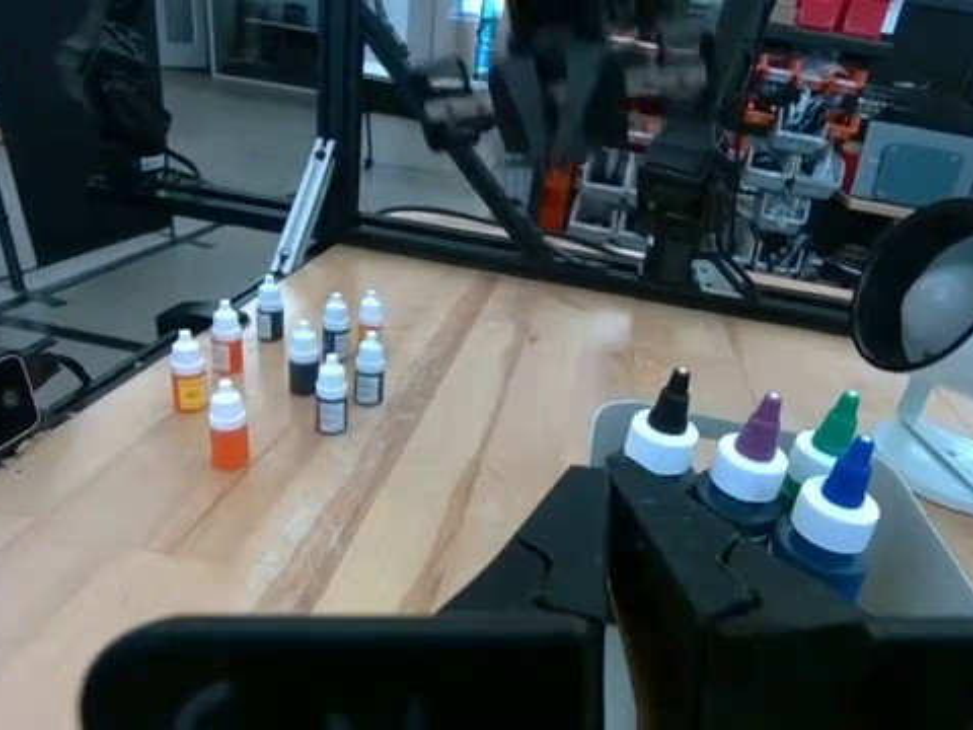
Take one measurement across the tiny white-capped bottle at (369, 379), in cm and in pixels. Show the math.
Actual size ≈ 4.8 cm
Endpoints: (368, 406), (372, 333)
Apparent size = √((372 − 368)² + (406 − 333)²) = 73 px
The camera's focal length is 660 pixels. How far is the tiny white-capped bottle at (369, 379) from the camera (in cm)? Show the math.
Depth = focal length × actual size ÷ apparent size = 660 × 4.8 ÷ 73 = 43.4 cm
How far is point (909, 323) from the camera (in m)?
0.42
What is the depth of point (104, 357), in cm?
203.0
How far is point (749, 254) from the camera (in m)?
2.26
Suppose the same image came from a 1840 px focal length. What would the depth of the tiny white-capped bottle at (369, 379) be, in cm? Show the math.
Depth = focal length × actual size ÷ apparent size = 1840 × 4.8 ÷ 73 = 121.0 cm
